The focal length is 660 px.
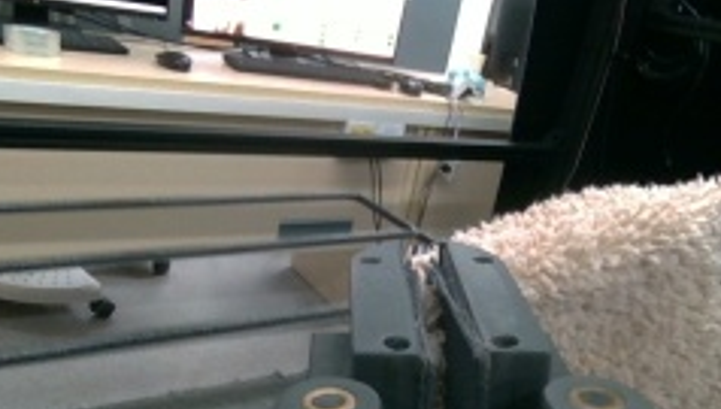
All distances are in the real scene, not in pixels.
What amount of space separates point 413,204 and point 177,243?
0.630 m

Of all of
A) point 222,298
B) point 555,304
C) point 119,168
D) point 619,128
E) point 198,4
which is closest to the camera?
point 555,304

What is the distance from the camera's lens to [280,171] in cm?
159.1

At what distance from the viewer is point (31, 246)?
135.0cm

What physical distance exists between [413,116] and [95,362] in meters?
1.013

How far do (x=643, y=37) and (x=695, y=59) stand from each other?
0.119m

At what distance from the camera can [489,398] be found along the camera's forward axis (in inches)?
2.91

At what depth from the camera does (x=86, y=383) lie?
1.526 m

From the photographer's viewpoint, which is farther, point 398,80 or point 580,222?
point 398,80

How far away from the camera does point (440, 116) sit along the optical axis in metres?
1.739

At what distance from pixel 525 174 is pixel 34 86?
1.046m

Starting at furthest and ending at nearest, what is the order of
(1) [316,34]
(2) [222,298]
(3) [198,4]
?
(2) [222,298], (1) [316,34], (3) [198,4]

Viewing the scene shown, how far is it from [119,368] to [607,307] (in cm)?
164.4

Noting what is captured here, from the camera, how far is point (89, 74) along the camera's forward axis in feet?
4.187

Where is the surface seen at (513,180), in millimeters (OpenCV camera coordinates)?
(356, -54, 1551)

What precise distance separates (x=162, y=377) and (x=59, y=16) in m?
0.933

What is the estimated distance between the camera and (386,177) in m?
1.710

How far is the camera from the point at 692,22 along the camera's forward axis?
4.640 ft

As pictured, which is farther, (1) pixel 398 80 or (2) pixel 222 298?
(2) pixel 222 298

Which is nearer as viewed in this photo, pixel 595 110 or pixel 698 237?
pixel 698 237

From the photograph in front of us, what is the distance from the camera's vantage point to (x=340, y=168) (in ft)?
5.491

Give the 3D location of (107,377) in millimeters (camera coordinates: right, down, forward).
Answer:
(-618, 422, 1565)

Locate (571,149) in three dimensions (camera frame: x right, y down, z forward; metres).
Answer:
(0.481, -0.122, 1.527)
